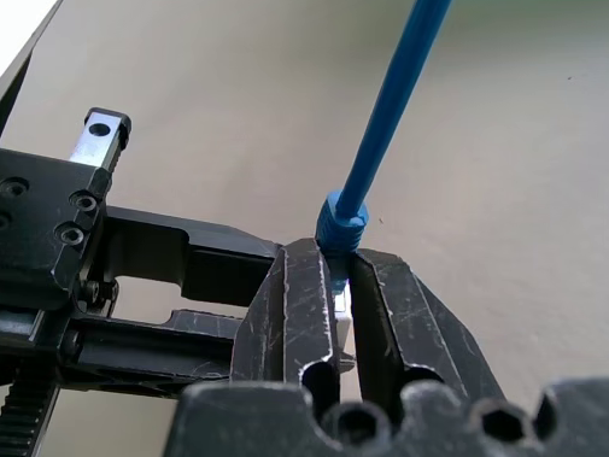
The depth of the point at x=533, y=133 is 0.156 m.
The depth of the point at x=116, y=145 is 0.126 m.
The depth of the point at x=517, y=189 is 0.148 m.
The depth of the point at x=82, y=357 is 0.090 m.
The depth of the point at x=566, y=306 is 0.128 m.
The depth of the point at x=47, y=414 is 0.090 m.
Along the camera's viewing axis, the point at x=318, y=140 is 0.182 m out.
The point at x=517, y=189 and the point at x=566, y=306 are 0.039 m apart.
